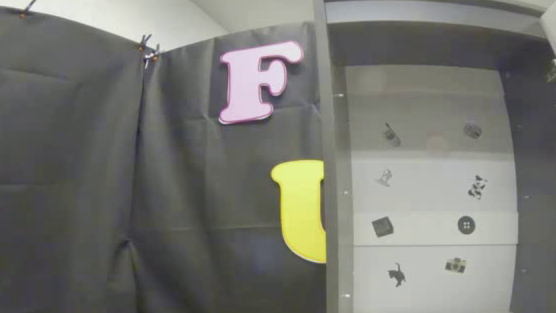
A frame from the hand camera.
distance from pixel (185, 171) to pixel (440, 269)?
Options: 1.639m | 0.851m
0.851m
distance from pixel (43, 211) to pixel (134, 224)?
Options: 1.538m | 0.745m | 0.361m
0.361m
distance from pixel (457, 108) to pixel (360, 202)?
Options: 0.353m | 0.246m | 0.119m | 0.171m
0.353m
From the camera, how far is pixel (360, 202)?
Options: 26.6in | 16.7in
26.6in
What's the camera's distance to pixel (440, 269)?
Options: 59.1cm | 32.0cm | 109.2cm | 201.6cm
59.1cm
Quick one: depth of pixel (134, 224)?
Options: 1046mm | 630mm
1046mm
